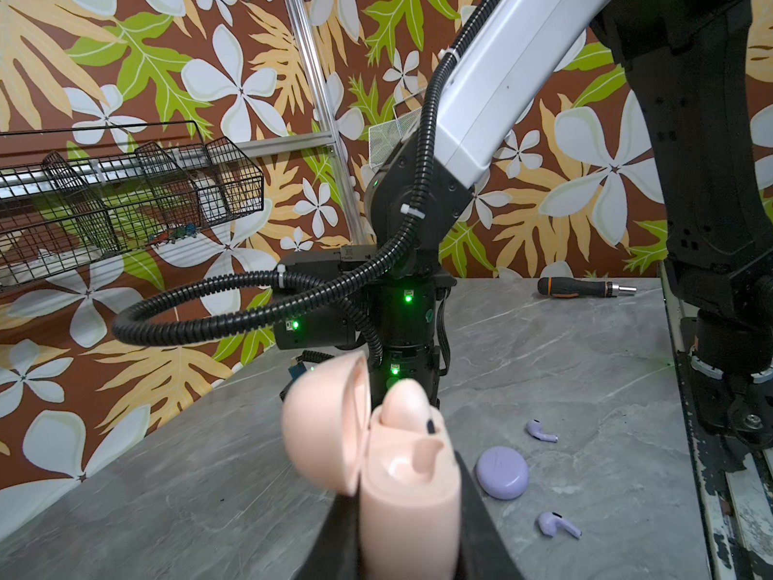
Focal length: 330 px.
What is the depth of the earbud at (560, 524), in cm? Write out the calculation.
Physical size ≈ 2.9 cm
Edge pixels: (538, 523), (574, 526)
Size in pixels = √((574 - 538)² + (526 - 523)²) = 36 px
Distance from the camera = focal length · physical size / size in pixels = 330 · 2.9 / 36 = 26.6 cm
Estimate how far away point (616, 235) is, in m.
0.644
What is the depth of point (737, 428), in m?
0.307
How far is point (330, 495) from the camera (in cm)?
35.7
